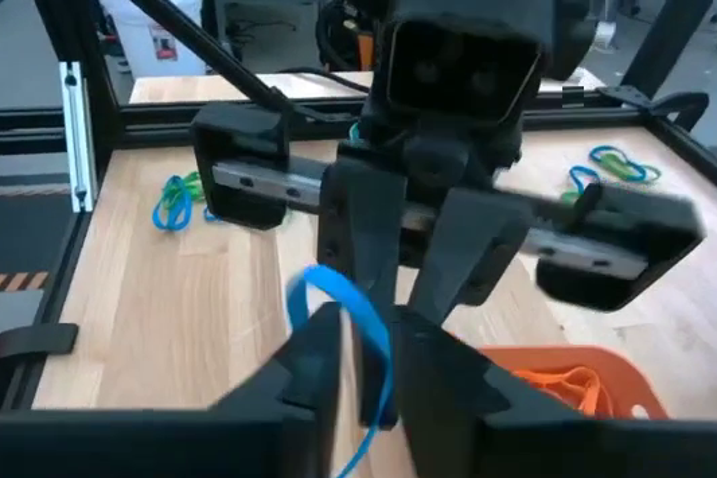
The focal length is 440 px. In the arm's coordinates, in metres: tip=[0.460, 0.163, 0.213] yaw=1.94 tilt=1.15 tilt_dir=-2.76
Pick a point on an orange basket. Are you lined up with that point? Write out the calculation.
Orange basket: pixel (626, 384)
Going straight down, the gripper lands at: (365, 371)
Offset right in the image: about 0.185 m
Offset up in the image: about 0.075 m (as if seen from straight overhead; perspective puts the point's pixel below the landing spot)
Image right, in the arm's axes = (cos(yaw), sin(yaw)) = (cos(1.94), sin(1.94)) = (-0.361, 0.933)
Image up, in the arm's axes = (-sin(yaw), cos(yaw)) = (-0.933, -0.361)
Move = offset right * image right + offset up * image up = 0.185 * (-0.361, 0.933) + 0.075 * (-0.933, -0.361) = (-0.137, 0.146) m
Target = tip + move = (0.460, 0.163) + (-0.137, 0.146) = (0.323, 0.309) m
Distance to move = sqrt((-0.137)^2 + 0.146^2) = 0.200 m
Lined up (within 0.02 m)? 0.200 >= 0.02, so no
